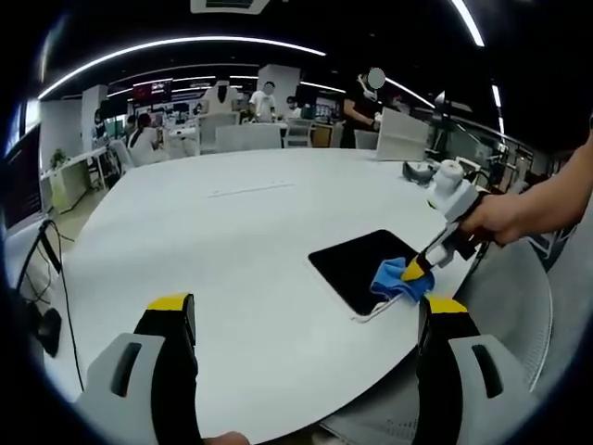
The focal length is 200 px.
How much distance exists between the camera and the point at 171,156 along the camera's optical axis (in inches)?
83.13

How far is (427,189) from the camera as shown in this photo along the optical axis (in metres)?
0.851

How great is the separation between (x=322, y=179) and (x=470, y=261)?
0.627 meters

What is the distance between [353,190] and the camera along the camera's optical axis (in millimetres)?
717

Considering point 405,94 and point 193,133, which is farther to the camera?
point 405,94

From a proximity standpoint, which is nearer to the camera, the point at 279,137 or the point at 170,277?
the point at 170,277

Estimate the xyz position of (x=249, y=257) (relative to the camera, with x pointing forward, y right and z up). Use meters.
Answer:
(0.365, -0.105, -0.072)

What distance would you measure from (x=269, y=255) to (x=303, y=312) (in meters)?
0.144

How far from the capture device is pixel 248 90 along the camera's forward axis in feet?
12.409

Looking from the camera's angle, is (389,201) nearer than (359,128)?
Yes

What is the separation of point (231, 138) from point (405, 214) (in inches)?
42.96

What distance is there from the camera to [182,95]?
126.76 inches

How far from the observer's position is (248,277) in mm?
318

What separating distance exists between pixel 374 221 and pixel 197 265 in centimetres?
45.3

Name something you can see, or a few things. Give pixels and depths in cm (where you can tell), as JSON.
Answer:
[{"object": "cloth", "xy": [398, 283], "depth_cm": 28.8}, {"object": "cable", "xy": [64, 291]}, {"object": "mirror", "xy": [357, 262]}]

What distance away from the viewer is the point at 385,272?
31.1cm

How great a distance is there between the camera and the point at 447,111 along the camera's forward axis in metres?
1.504

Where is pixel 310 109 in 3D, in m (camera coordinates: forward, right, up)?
(3.614, 0.138, 2.269)
